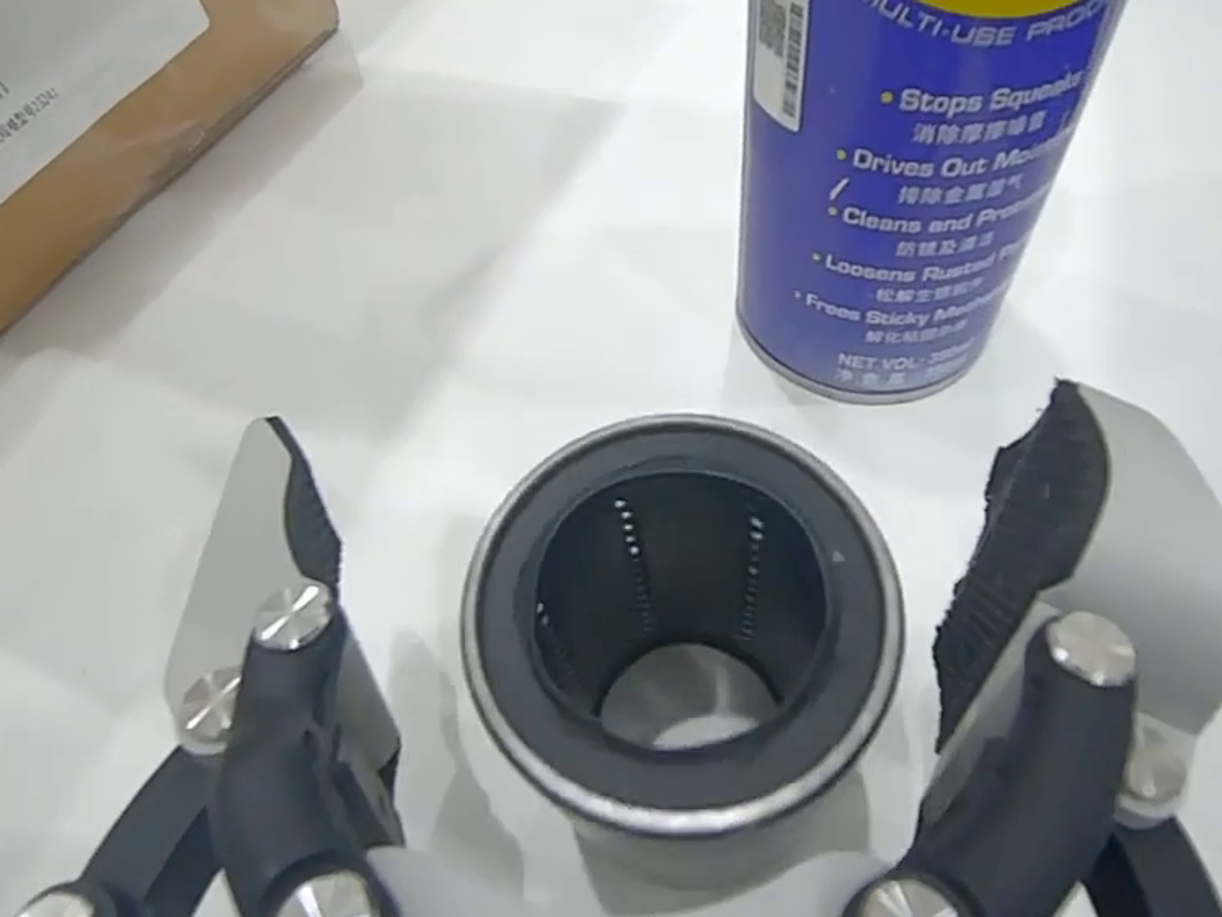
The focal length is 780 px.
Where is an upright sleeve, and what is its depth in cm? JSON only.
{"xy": [684, 633], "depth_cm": 15.4}
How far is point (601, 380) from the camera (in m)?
0.20
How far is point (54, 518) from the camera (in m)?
0.19
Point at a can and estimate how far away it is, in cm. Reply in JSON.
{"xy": [943, 56], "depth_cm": 11.8}
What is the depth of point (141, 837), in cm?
7.6
